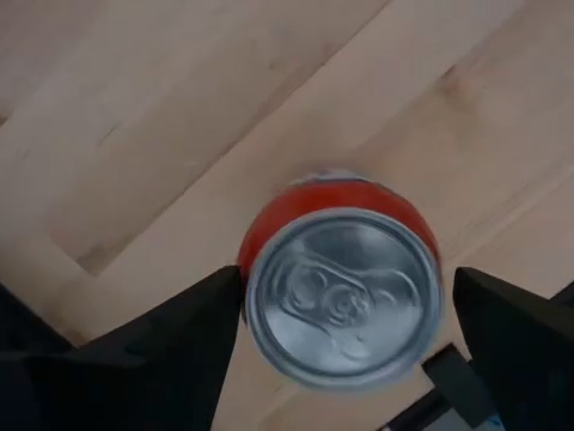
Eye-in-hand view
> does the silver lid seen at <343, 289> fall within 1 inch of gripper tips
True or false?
true
